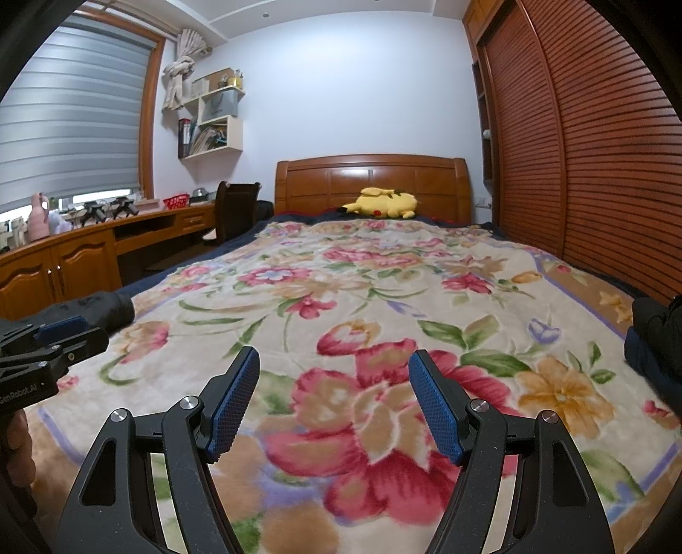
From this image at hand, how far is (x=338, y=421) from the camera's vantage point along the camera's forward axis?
0.244m

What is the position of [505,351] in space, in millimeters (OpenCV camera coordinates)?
(251, 101, 315)

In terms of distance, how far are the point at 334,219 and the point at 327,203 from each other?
28.6 centimetres

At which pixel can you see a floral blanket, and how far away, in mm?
(384,298), 556 mm

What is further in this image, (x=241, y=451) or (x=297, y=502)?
(x=241, y=451)

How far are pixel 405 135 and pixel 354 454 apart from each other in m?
2.073

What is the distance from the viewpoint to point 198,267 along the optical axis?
0.887 meters

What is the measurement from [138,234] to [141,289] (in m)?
0.816

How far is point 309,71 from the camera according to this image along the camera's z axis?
5.492 feet

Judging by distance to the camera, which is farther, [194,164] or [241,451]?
[194,164]

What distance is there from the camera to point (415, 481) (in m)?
0.160

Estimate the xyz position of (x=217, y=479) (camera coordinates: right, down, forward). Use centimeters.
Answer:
(-10.0, 16.9, 16.1)

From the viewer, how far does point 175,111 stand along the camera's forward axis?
162.3 centimetres

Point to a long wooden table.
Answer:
(85,252)

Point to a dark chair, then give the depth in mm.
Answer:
[235, 205], 1399 mm

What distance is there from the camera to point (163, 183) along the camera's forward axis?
1725 mm

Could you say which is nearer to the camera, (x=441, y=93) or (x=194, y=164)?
(x=441, y=93)

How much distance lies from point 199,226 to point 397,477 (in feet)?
6.279

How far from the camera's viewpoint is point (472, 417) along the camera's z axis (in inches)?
2.73

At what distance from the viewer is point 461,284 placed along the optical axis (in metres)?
0.598
